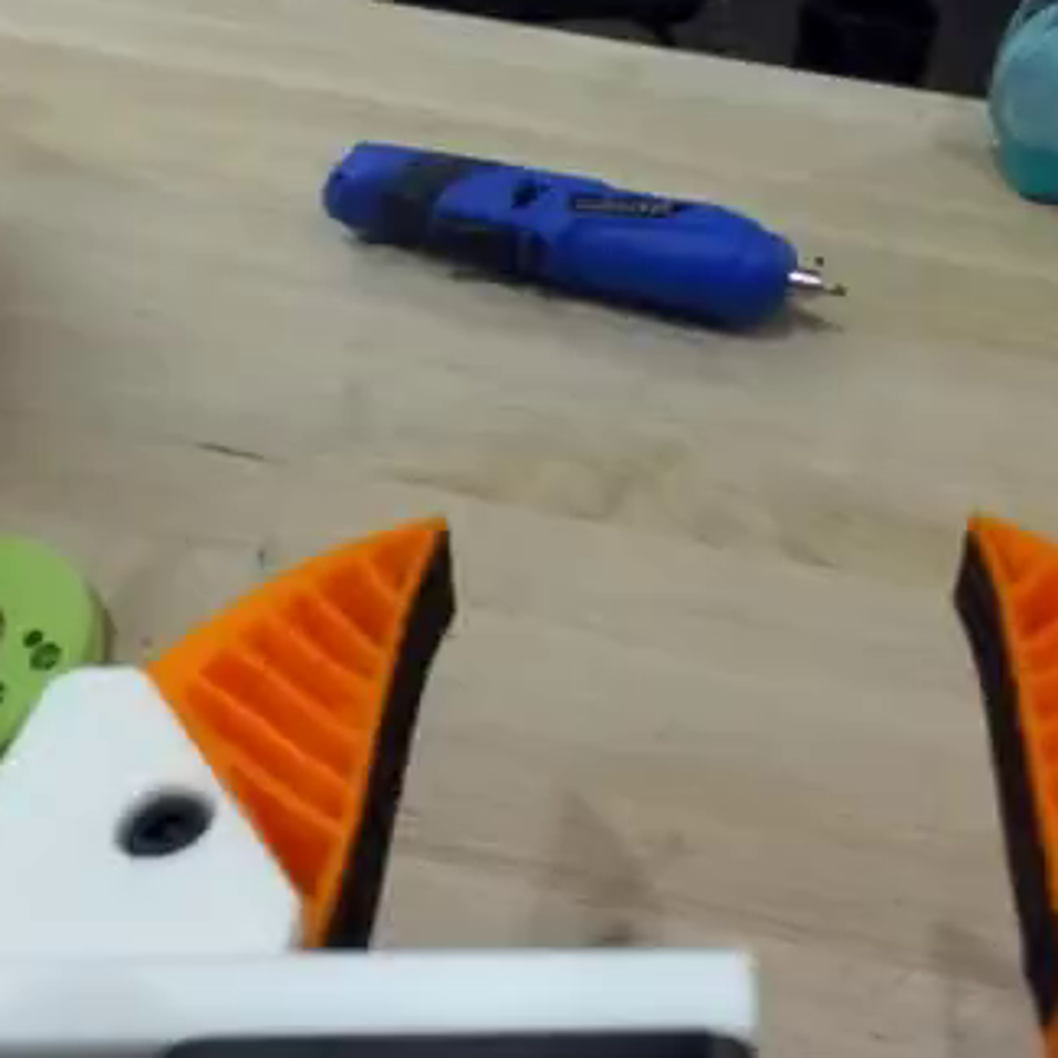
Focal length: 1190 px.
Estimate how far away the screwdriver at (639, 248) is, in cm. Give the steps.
True span ≈ 18.4 cm
Opposite edges: (331, 176), (838, 295)
Span in pixels = √((838 - 331)² + (295 - 176)²) = 521 px
Depth = focal length × true span / span in pixels = 1190 × 18.4 / 521 = 42.0 cm
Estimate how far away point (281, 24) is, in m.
0.487
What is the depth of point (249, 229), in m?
0.429
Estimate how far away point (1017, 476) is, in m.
0.394
